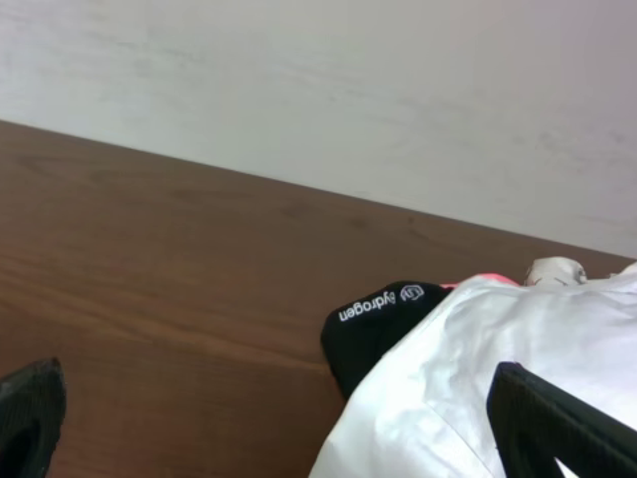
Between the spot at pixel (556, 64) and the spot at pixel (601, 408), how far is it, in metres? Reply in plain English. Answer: Straight-line distance, the spot at pixel (601, 408) to the spot at pixel (556, 64): 0.460 metres.
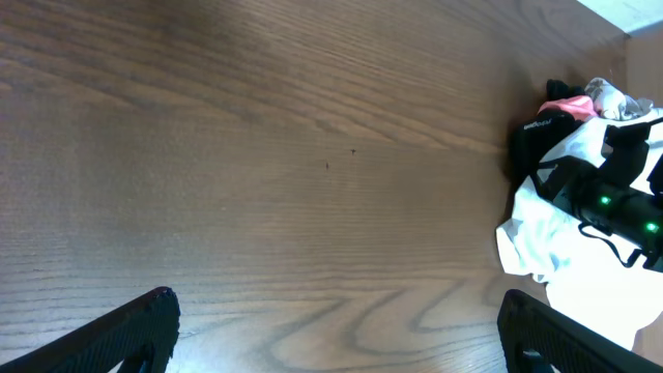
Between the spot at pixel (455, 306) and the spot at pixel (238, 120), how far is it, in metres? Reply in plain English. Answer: Straight-line distance, the spot at pixel (238, 120) to the spot at pixel (455, 306): 0.364 metres.
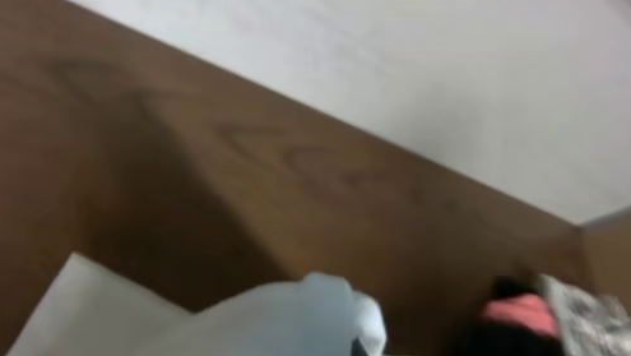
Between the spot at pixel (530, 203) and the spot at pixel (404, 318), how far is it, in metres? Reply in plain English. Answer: Straight-line distance, the spot at pixel (404, 318) to the spot at pixel (530, 203): 0.512 metres.
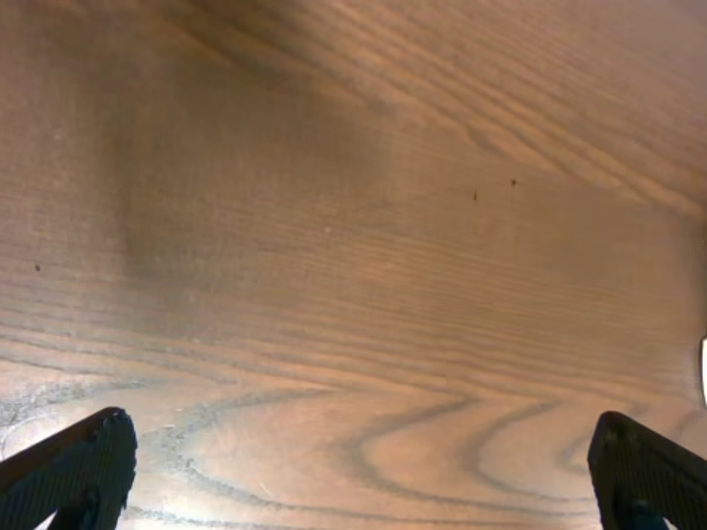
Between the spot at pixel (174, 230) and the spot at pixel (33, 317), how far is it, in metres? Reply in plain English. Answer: Straight-line distance, the spot at pixel (33, 317) to the spot at pixel (174, 230): 0.079 metres.
